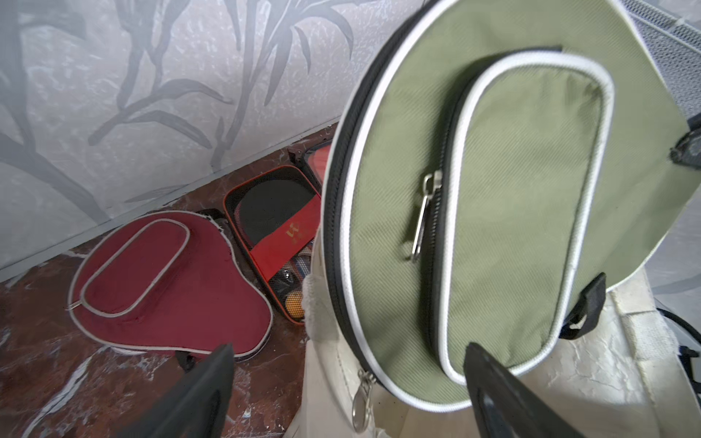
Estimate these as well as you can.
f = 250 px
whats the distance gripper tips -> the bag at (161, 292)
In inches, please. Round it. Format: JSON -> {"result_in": 15}
